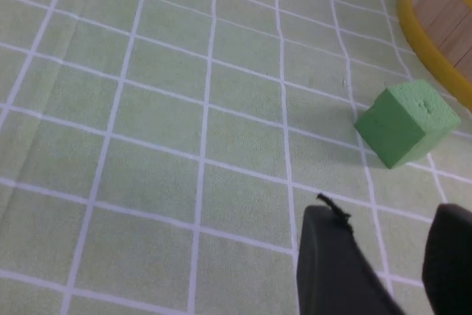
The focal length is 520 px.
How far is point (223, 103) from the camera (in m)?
0.29
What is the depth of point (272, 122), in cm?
29.6
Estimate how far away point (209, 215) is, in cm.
24.0
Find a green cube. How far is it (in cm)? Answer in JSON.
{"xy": [409, 119], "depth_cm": 28.4}
